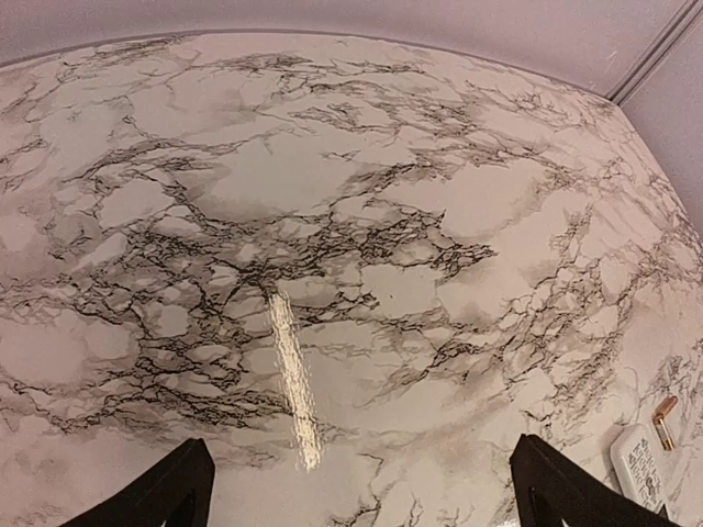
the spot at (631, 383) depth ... 28.6 cm
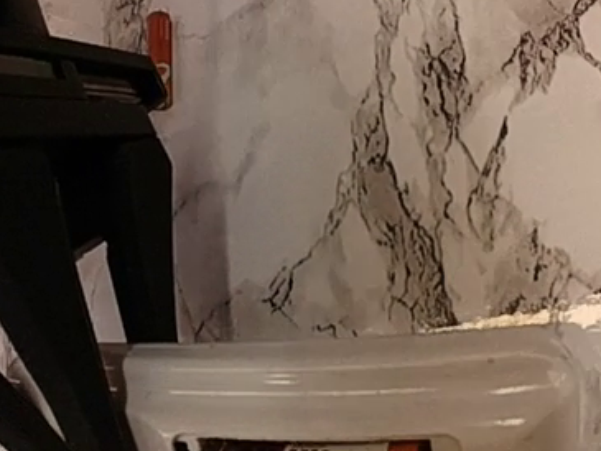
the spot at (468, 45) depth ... 14.4 cm
